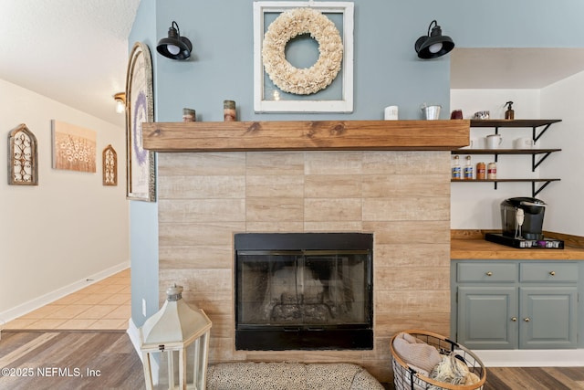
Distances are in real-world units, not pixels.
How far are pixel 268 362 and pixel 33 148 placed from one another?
3.55 metres

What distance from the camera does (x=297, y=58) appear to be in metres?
1.75

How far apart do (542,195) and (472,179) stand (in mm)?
761

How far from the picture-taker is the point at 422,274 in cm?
177

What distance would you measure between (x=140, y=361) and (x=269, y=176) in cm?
183

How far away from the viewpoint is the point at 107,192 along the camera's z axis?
429 cm

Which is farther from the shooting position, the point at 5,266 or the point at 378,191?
the point at 5,266

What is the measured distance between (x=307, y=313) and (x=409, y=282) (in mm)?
721

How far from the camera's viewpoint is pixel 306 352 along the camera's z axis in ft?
5.86

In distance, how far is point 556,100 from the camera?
237 cm

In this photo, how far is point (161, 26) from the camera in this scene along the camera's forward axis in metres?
1.72

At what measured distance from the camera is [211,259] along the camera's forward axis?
1.76 meters

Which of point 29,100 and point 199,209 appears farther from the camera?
point 29,100

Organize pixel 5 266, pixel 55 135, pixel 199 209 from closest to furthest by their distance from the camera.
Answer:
1. pixel 199 209
2. pixel 5 266
3. pixel 55 135

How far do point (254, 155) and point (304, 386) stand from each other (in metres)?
1.45

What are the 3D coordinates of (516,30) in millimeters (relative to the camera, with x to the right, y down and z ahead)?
(1524, -1118, 1803)

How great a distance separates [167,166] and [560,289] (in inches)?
117

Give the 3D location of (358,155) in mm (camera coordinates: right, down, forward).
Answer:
(442, -262, 1771)

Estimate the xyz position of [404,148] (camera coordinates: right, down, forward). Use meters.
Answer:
(0.71, -0.30, 1.68)

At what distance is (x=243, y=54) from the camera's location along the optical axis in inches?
68.5

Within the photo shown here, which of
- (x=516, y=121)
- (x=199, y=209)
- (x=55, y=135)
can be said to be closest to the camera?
(x=199, y=209)

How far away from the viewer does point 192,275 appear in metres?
1.76

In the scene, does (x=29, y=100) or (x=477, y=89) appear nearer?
(x=477, y=89)
